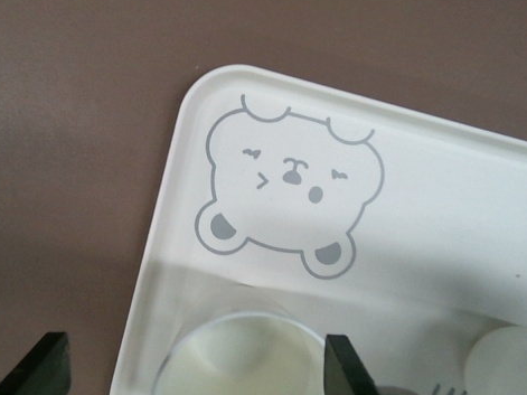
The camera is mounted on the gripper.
Relative to the gripper's current aim, how far over and up or down is the tray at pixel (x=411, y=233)? No need to be exact. Answer in a sentence.
0.12 metres to the right and 0.03 metres up should do it.

